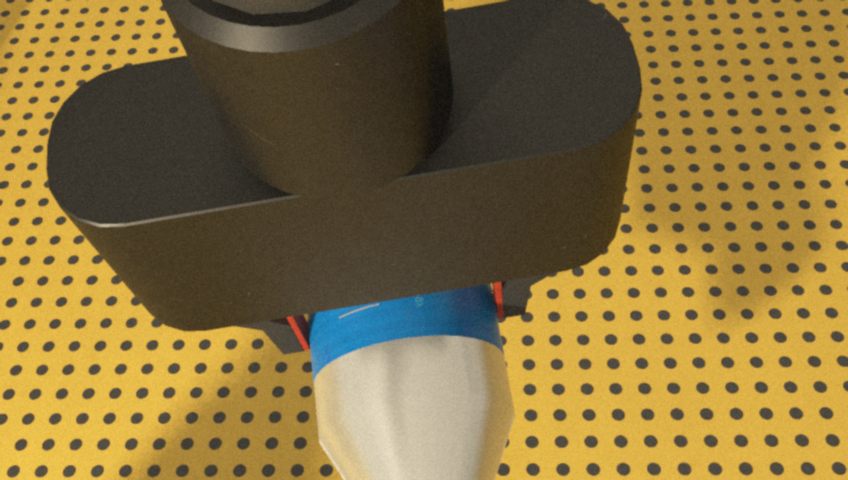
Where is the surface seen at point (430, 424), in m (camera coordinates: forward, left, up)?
(0.304, -0.002, -0.055)

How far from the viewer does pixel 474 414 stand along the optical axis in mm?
309

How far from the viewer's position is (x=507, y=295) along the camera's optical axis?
1.077 ft

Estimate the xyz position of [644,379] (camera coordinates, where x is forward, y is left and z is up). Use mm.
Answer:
(473, -103, -65)

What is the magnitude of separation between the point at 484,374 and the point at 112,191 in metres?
0.136

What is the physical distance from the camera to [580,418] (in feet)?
1.521

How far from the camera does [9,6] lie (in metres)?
0.667

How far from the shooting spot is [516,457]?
1.491 ft

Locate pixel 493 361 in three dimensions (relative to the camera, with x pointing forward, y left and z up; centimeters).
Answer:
(32.3, -2.2, -3.9)

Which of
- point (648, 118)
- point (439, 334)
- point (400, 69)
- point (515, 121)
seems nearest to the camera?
point (400, 69)

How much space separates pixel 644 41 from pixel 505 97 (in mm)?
403

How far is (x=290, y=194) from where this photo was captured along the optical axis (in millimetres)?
223

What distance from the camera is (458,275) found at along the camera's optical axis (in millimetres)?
269

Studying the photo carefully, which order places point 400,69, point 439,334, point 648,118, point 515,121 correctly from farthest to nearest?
point 648,118 > point 439,334 > point 515,121 > point 400,69

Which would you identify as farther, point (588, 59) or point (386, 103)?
point (588, 59)

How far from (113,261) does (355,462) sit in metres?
0.107

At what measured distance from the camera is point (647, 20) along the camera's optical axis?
617 millimetres

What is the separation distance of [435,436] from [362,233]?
89 millimetres

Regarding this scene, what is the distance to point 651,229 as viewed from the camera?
524mm

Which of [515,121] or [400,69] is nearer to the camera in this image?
[400,69]
